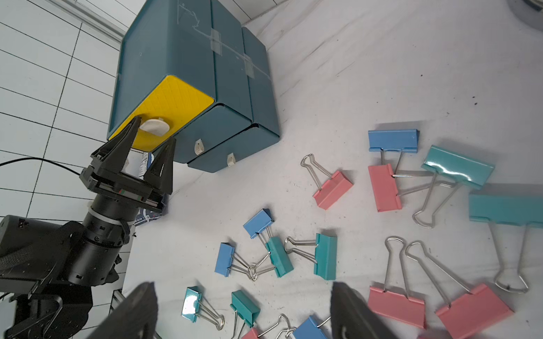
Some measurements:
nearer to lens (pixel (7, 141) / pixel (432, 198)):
pixel (432, 198)
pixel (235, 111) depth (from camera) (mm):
325
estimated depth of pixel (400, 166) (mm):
304
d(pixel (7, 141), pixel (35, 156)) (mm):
60
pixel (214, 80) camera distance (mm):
304
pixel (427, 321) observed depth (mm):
263
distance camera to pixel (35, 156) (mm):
521
